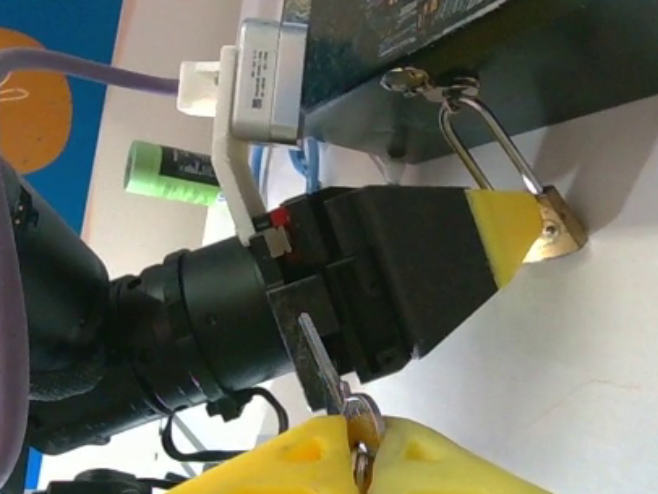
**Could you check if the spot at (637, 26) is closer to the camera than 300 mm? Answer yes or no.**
Yes

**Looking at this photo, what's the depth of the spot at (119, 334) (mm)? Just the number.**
226

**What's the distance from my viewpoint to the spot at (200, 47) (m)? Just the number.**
0.797

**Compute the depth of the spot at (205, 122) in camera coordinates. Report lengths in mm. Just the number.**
798

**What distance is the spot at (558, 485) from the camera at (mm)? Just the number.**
235

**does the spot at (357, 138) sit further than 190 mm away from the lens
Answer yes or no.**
Yes

